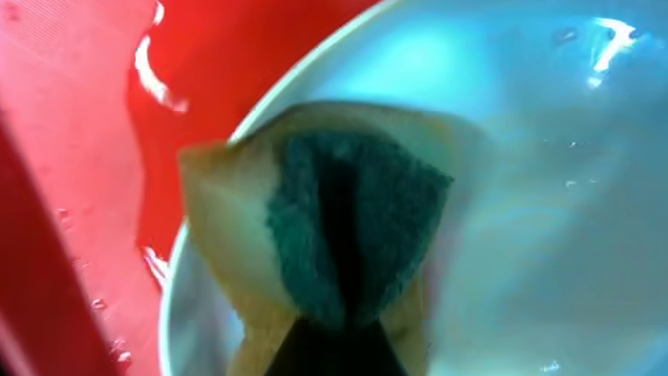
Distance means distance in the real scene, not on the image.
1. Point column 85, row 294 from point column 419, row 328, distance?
Around 9 centimetres.
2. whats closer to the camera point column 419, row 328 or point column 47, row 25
Point column 47, row 25 is nearer.
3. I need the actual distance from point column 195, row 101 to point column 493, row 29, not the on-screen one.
Roughly 7 centimetres in a straight line.
